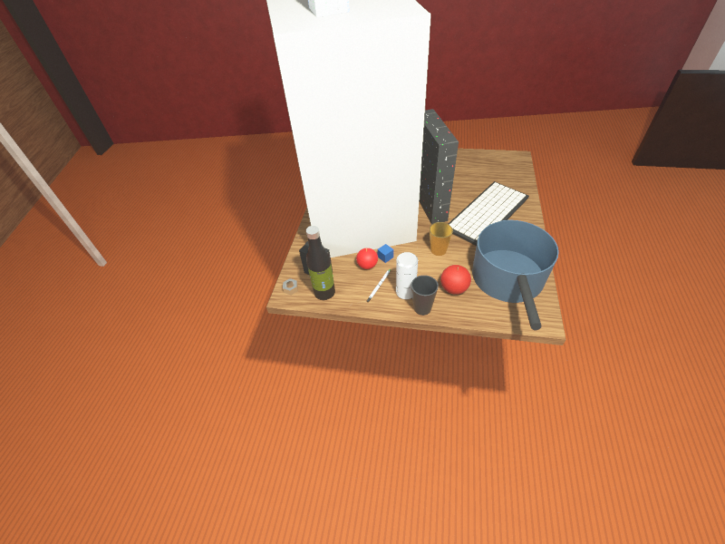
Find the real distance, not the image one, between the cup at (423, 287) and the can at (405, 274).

7 cm

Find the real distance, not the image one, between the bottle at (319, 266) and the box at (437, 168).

44 cm

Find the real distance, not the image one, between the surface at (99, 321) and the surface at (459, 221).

205 cm

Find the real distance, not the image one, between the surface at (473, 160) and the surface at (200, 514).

171 cm

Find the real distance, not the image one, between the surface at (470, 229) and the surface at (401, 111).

46 cm

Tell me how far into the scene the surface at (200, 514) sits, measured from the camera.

157 cm

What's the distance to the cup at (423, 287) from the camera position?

105 cm

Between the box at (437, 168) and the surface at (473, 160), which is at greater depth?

the surface at (473, 160)

